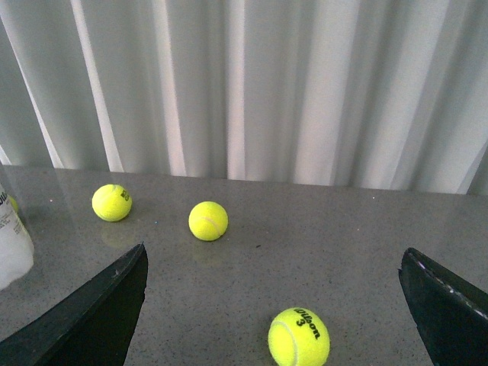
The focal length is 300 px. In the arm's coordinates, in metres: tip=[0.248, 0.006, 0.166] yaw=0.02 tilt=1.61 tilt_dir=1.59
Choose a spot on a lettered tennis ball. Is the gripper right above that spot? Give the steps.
Lettered tennis ball: at (299, 341)
Going straight down, the gripper lands: below the image
Offset right in the image: about 0.044 m
Offset up in the image: about 0.118 m
Image right, in the arm's axes = (cos(yaw), sin(yaw)) = (cos(0.02), sin(0.02)) = (1.000, 0.020)
Image up, in the arm's axes = (-sin(yaw), cos(yaw)) = (-0.020, 1.000)
Move = offset right * image right + offset up * image up = 0.044 * (1.000, 0.020) + 0.118 * (-0.020, 1.000) = (0.042, 0.119) m
Goal = tip + move = (0.248, 0.006) + (0.042, 0.119) = (0.290, 0.125) m
Distance to move = sqrt(0.042^2 + 0.119^2) = 0.126 m
Lined up (within 0.02 m)? 0.126 >= 0.02, so no
